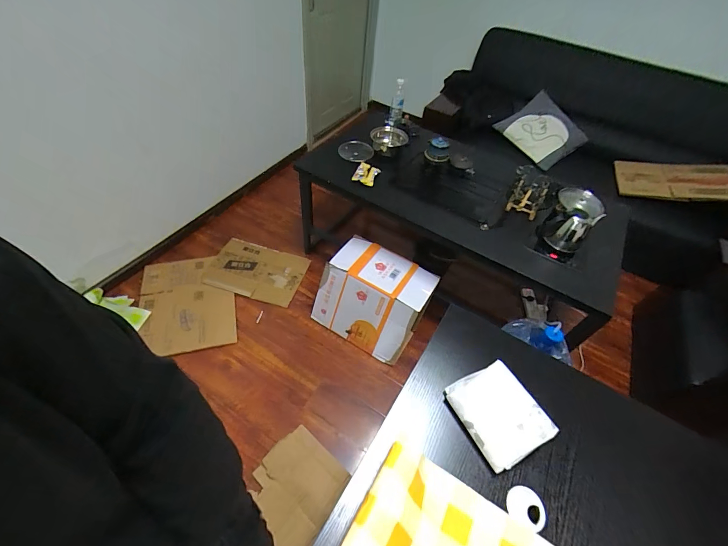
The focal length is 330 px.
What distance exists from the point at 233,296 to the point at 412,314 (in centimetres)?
81.0

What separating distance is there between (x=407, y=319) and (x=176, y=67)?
3.491 feet

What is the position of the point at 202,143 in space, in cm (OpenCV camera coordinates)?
(-56.7, -45.4, 116.0)

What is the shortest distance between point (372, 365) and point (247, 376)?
0.488 metres

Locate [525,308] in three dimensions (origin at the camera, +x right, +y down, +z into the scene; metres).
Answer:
(0.782, 0.174, 1.604)

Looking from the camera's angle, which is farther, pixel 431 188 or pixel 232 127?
pixel 431 188

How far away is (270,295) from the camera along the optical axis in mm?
1486

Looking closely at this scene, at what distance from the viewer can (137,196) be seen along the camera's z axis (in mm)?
1429

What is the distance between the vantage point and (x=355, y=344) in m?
1.371

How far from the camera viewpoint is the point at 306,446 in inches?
44.50

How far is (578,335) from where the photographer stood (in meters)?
1.104

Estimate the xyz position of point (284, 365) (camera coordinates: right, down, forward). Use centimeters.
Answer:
(-31.7, 36.6, 131.0)

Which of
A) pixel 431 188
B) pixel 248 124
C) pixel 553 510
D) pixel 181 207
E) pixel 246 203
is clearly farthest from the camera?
pixel 246 203

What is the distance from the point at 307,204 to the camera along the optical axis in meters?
1.508

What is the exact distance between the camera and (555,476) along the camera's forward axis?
21.40 inches

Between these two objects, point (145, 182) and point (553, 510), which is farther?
point (145, 182)

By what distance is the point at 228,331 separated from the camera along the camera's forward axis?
140.3cm

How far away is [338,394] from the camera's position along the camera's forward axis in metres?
1.259

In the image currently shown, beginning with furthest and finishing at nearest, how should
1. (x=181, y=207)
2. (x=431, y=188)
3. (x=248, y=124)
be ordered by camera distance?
(x=181, y=207)
(x=431, y=188)
(x=248, y=124)

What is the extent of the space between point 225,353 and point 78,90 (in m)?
1.014

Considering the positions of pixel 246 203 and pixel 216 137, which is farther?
pixel 246 203

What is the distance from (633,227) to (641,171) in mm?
309

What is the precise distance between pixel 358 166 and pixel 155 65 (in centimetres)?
70.0
